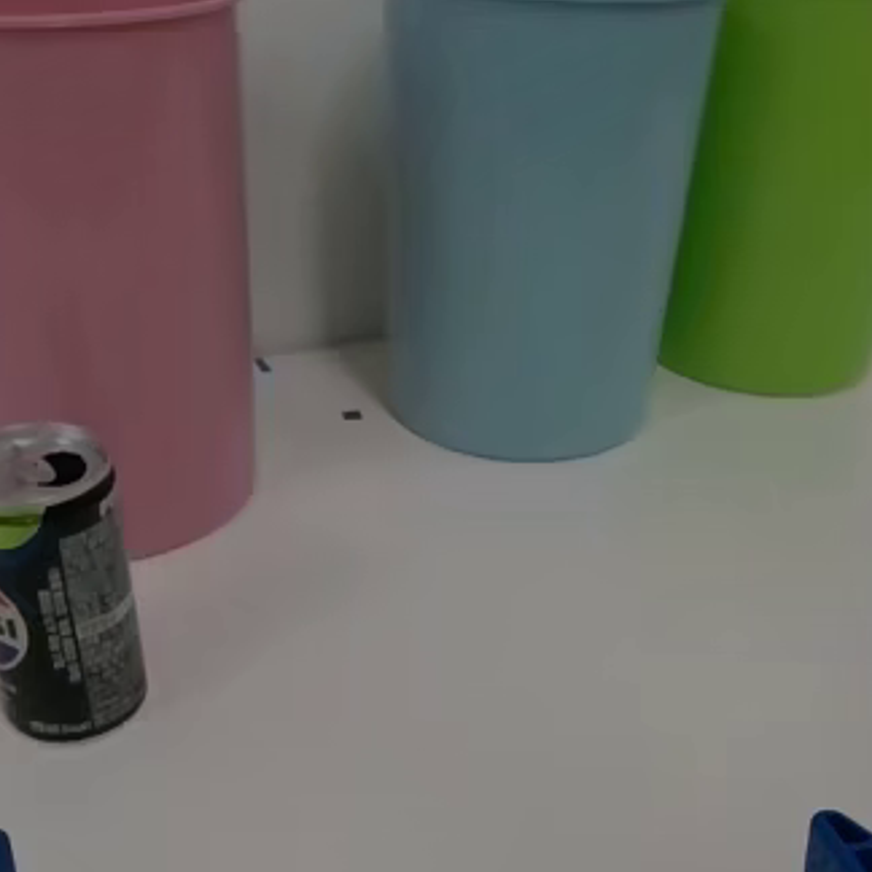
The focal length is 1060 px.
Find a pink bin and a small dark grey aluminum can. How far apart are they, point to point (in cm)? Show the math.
Pink bin: at (33, 238), depth ≈ 38.8 cm
Small dark grey aluminum can: at (49, 585), depth ≈ 34.0 cm
Gap in the image plane ≈ 12.9 cm
Depth gap = 38.8 - 34.0 = 4.8 cm
Total distance = √(gap in the image plane² + depth gap²) = √(12.9² + 4.8²) = 13.8 cm
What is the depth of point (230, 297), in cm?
45.1
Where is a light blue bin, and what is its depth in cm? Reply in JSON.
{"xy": [542, 195], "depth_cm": 48.1}
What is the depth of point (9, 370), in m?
0.416
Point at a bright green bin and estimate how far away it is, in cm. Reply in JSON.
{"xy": [822, 165], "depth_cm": 55.5}
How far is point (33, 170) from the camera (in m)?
0.374
